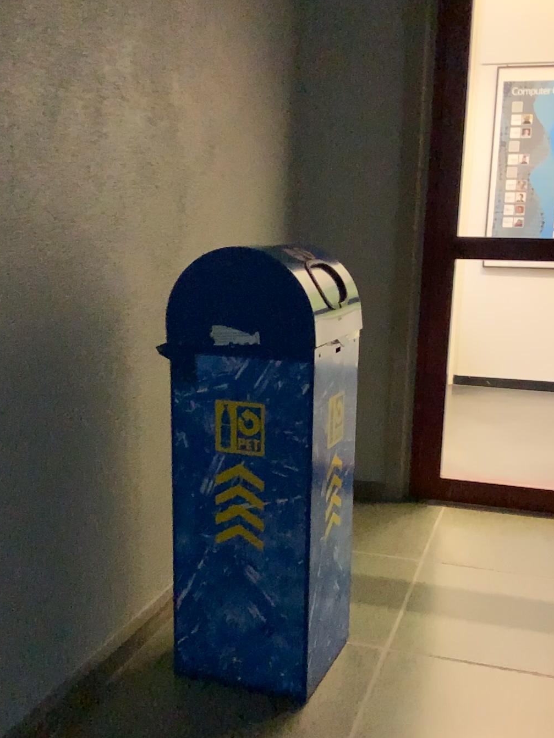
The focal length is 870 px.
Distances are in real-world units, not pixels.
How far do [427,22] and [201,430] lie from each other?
6.84 feet

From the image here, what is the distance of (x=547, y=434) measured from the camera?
4597 millimetres

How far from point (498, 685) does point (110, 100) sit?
5.68 ft

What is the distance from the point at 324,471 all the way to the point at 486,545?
120 centimetres

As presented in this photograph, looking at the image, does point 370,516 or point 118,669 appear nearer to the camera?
point 118,669

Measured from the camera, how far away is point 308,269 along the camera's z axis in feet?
6.78

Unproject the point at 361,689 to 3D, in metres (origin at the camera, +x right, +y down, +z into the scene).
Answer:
(0.21, 0.81, 2.16)

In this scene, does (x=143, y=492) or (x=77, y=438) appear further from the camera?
(x=143, y=492)

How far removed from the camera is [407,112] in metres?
3.45

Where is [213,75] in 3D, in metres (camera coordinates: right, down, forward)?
(-0.19, -0.88, 2.69)

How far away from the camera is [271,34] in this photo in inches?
126

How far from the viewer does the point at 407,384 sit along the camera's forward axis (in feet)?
11.8

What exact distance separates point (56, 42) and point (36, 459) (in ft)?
2.89

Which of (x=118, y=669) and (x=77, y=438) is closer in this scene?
(x=77, y=438)

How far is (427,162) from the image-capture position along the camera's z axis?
11.4ft

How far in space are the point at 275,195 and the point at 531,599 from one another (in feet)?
5.84

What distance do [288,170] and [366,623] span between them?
1881 mm

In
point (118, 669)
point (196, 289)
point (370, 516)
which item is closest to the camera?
point (196, 289)

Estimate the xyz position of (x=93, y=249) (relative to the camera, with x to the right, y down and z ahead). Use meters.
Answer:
(-0.43, -0.28, 2.09)

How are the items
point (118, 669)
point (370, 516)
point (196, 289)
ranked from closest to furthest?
point (196, 289) < point (118, 669) < point (370, 516)

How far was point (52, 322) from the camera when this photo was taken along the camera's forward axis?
6.34 feet

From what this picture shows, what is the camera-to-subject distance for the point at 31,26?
1.78 m

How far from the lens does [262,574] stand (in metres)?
2.07
